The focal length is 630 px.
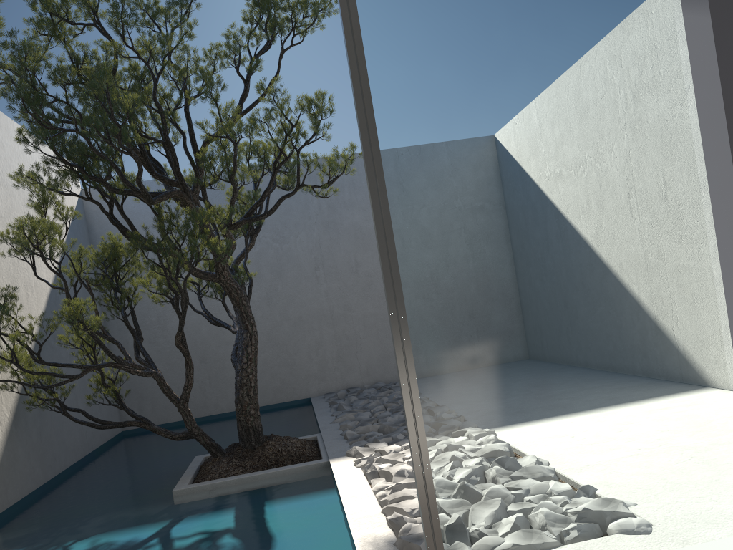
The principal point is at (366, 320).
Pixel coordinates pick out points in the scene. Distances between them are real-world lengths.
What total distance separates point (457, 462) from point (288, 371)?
588 centimetres

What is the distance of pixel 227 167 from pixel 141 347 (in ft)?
5.32

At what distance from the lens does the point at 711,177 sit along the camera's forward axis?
1664 mm

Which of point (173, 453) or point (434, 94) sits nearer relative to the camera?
point (434, 94)

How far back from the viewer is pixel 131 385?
7.16 metres

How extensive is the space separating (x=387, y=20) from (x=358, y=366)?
237 inches

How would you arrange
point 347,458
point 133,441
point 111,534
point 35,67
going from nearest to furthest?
point 35,67 → point 111,534 → point 347,458 → point 133,441

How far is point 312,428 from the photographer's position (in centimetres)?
563

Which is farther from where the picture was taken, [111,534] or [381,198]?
[111,534]

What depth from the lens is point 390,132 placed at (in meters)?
1.59

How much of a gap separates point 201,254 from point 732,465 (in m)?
2.85

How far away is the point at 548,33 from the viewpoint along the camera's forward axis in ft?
5.39

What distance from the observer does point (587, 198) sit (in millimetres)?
1655

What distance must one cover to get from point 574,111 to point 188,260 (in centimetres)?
280

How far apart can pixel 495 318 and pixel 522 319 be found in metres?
0.07

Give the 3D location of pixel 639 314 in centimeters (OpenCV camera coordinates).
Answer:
(72, -2, 167)

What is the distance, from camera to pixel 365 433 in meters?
4.76

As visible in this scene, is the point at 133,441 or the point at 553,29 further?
the point at 133,441

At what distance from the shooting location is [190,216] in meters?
3.82

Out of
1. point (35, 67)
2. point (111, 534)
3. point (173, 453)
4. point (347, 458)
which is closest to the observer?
point (35, 67)

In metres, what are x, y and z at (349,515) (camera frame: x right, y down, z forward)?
(-0.08, 0.90, 2.92)

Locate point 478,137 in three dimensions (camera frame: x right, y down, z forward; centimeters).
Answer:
(29, -47, 162)

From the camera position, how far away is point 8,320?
3573 mm
